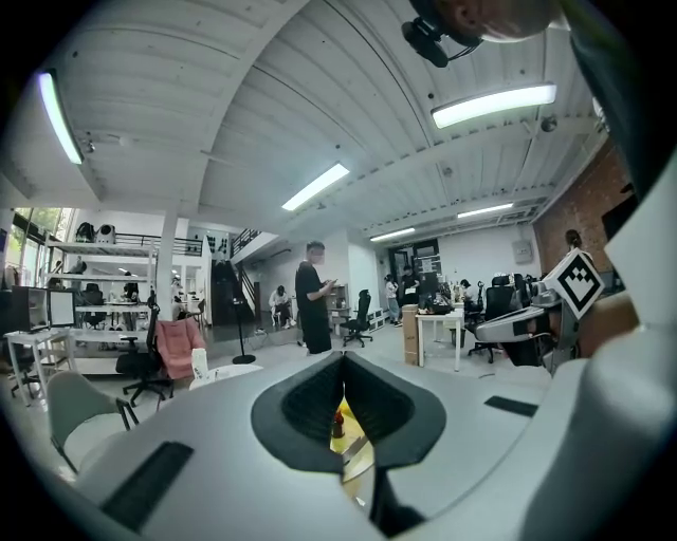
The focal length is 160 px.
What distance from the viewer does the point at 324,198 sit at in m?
2.790

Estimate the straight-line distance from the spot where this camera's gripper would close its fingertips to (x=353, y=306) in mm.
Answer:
3906

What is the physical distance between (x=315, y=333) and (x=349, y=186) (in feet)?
7.416

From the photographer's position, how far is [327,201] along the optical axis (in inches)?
109.02

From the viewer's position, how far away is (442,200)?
290.3 centimetres

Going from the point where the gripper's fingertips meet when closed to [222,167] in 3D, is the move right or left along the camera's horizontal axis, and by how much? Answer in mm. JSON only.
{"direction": "left", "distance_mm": 1634}

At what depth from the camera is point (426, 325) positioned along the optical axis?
12.746 feet

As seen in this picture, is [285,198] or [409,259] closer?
[285,198]

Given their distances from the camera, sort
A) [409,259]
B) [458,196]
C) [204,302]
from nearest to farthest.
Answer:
1. [458,196]
2. [204,302]
3. [409,259]

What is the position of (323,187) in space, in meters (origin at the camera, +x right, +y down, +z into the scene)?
(-0.233, -1.070, 1.856)

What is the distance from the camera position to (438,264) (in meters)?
4.618

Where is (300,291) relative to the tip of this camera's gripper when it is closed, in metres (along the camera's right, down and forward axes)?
(-0.422, 0.134, 1.476)

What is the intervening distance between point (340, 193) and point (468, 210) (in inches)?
112.88

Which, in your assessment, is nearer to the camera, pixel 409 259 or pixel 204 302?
pixel 204 302

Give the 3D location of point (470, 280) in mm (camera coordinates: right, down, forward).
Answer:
(3912, 239, 4115)

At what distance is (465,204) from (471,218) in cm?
81.4

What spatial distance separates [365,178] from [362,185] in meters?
0.125

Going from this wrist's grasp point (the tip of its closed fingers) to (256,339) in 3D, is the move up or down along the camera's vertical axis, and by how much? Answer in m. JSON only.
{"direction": "down", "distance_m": 1.345}

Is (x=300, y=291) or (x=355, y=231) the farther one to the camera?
(x=355, y=231)

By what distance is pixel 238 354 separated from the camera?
2.614m

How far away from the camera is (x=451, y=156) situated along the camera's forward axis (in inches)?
61.30

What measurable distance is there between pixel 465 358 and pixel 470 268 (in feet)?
11.084

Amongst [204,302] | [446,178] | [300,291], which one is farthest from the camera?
[204,302]

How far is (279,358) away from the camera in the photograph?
255.6cm

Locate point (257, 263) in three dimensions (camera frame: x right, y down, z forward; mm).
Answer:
(-3140, -340, 5561)

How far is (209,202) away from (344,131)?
2.653 metres

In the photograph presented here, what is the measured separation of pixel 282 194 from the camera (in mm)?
2563
